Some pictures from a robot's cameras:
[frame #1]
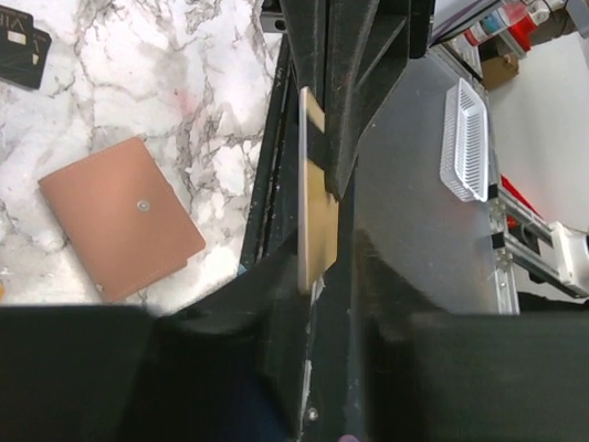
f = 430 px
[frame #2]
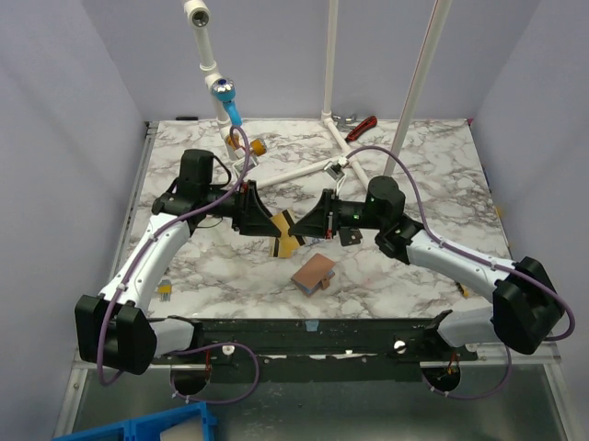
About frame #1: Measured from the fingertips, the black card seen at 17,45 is 33.9 centimetres away.
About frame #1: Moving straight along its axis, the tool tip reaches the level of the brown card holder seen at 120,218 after 10.6 centimetres.
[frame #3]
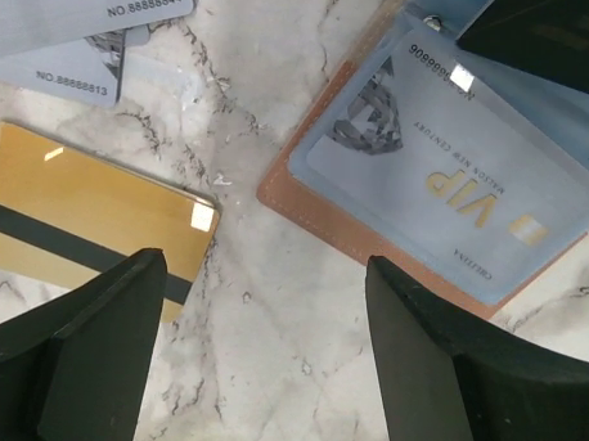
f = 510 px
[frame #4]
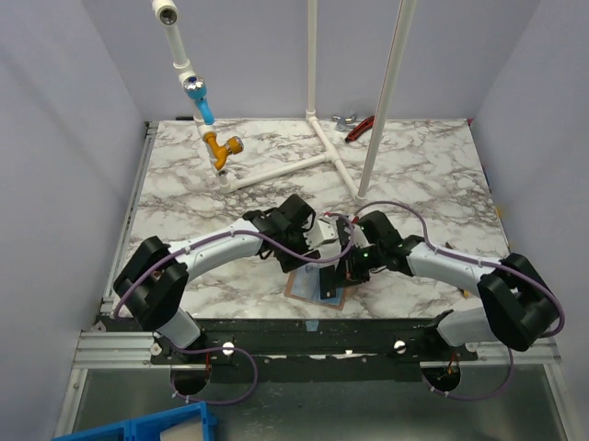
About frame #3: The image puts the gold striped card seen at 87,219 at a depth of 19.6 centimetres.
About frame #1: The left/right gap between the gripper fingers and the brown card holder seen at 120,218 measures 16.5 centimetres to the left.
